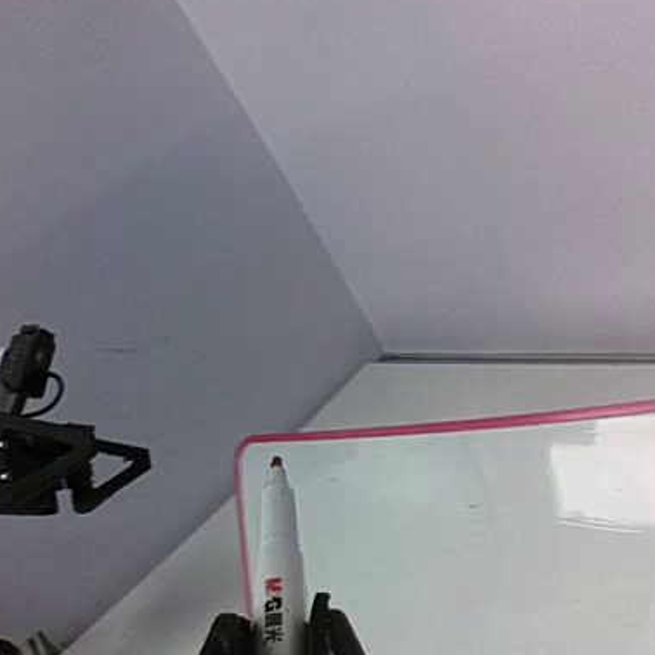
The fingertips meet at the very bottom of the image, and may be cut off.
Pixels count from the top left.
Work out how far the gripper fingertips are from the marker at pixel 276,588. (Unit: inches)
roughly 0.4 in

